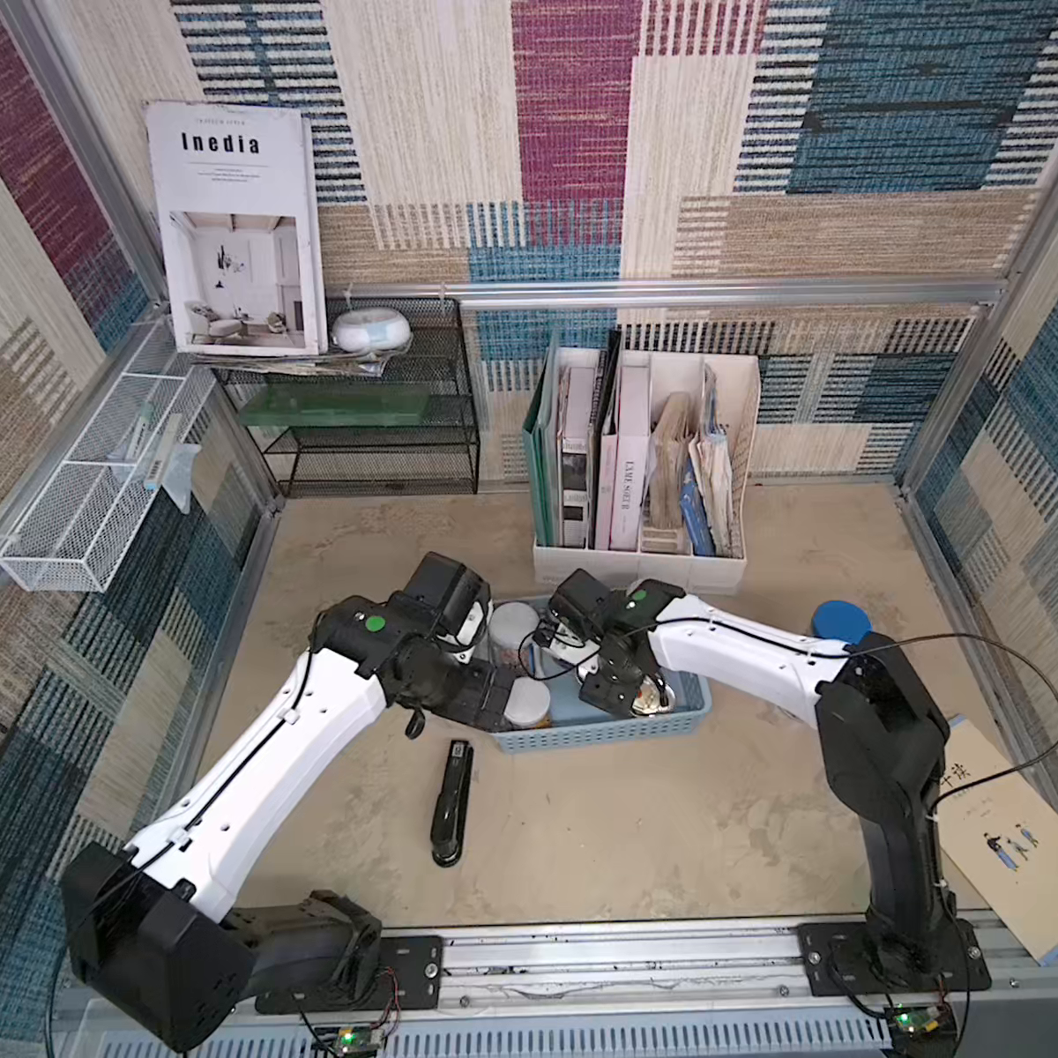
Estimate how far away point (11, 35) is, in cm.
69.8
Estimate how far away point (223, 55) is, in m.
0.740
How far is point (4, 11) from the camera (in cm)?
68.5
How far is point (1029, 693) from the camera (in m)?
0.972
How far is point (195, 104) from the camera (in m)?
0.760
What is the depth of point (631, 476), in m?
0.977
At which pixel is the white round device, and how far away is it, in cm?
(365, 330), 87.6 cm
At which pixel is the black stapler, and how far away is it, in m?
(450, 820), 0.819 m
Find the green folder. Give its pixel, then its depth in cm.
(540, 429), 86.7 cm
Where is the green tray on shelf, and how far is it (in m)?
(363, 405), 1.041 m
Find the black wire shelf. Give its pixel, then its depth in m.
(387, 405), 1.048 m
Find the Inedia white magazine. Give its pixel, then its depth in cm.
(237, 185), 77.4 cm
